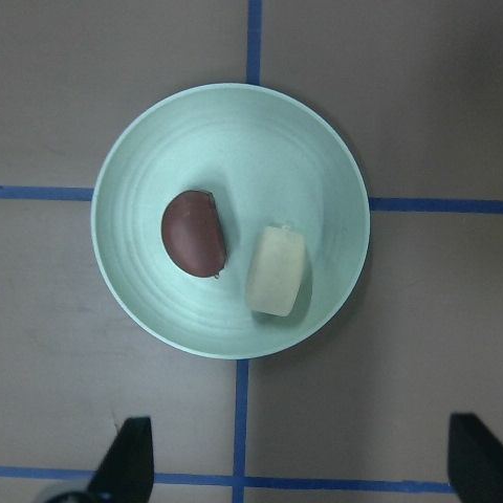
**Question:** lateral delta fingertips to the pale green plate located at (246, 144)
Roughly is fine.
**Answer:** 22 millimetres left

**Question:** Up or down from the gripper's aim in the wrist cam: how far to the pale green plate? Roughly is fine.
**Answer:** 117 millimetres up

